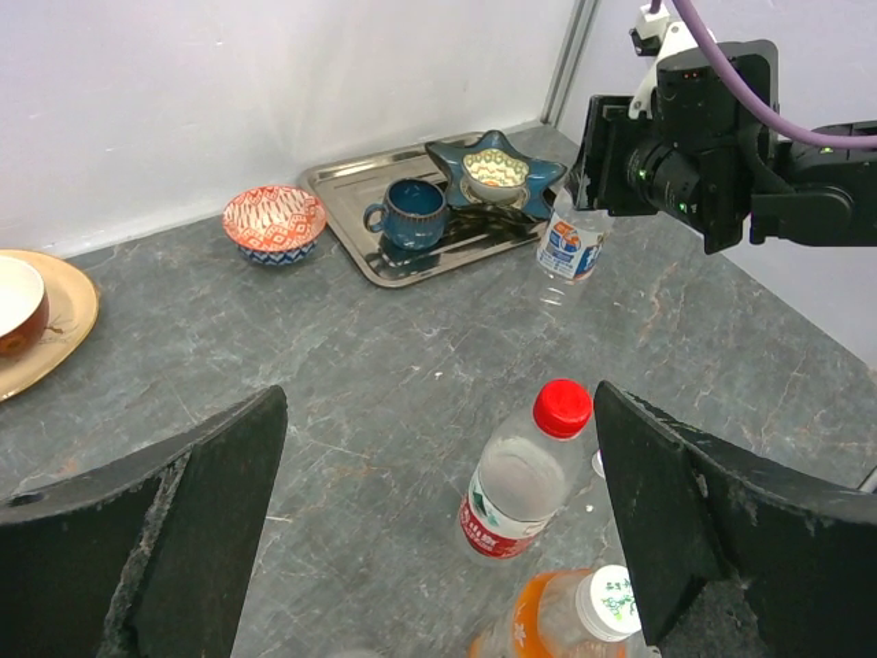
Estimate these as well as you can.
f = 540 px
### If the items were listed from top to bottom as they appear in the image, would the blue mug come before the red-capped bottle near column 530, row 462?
Yes

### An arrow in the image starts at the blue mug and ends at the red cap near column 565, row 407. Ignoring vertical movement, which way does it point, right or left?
Right

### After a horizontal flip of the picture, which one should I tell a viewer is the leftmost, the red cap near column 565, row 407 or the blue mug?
The red cap

